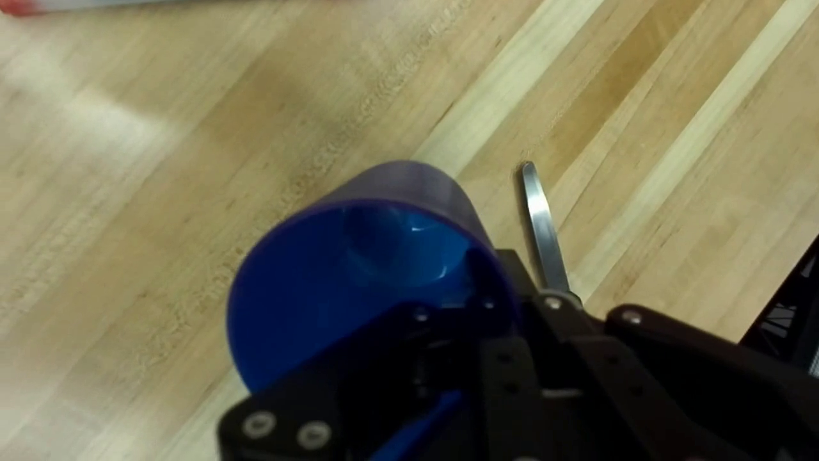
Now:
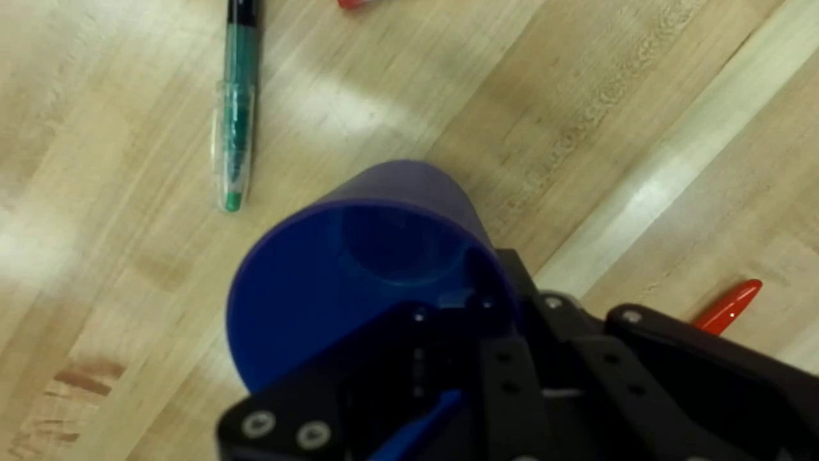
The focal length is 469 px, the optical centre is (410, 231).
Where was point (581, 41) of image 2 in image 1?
[307, 91]
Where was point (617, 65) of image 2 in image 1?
[342, 119]
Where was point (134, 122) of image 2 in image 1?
out of view
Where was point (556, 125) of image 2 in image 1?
[285, 171]
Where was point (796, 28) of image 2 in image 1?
[487, 104]
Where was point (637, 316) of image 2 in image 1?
on the gripper
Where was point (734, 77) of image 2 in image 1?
[444, 140]
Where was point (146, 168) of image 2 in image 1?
out of view
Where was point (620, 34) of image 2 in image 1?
[344, 90]
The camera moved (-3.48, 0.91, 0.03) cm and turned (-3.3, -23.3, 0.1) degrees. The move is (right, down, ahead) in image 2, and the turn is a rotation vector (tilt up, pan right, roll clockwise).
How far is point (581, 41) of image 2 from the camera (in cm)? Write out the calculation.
Match in image 1: (307, 91)
Lens distortion: small
Corrected for the turn = (307, 91) rotated by (3.3, 23.3, -0.1) degrees = (500, 62)
Parallax in x = 500 - 581 = -81 px
Pixels from centre = 500 - 410 = 90 px
Depth = (focal length · move right - pixels from centre · move ahead) / parallax = (469 · (-3.48) - 90 · 0.03) / (-81) = (-1632.12 - 2.7) / (-81) = -1634.82 / (-81) = 20.2 cm
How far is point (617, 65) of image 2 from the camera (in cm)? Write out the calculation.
Match in image 1: (342, 119)
Lens distortion: small
Corrected for the turn = (342, 119) rotated by (3.3, 23.3, -0.1) degrees = (536, 86)
Parallax in x = 536 - 617 = -81 px
Pixels from centre = 536 - 410 = 126 px
Depth = (focal length · move right - pixels from centre · move ahead) / parallax = (469 · (-3.48) - 126 · 0.03) / (-81) = (-1632.12 - 3.78) / (-81) = -1635.9 / (-81) = 20.2 cm
